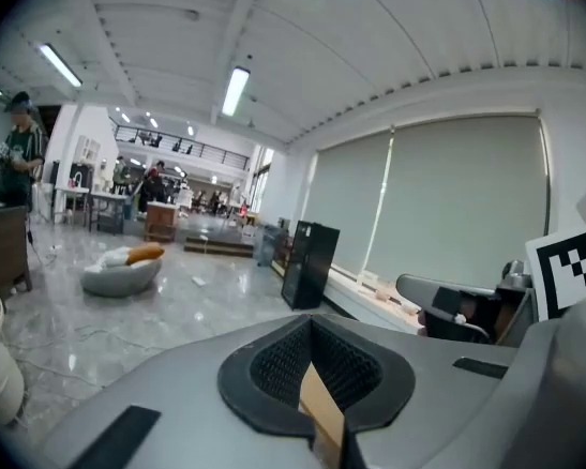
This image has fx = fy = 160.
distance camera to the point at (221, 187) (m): 6.1
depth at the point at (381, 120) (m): 1.7
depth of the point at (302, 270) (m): 1.8
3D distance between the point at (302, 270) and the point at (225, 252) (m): 2.2
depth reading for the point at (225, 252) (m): 3.4
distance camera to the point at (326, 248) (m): 1.8
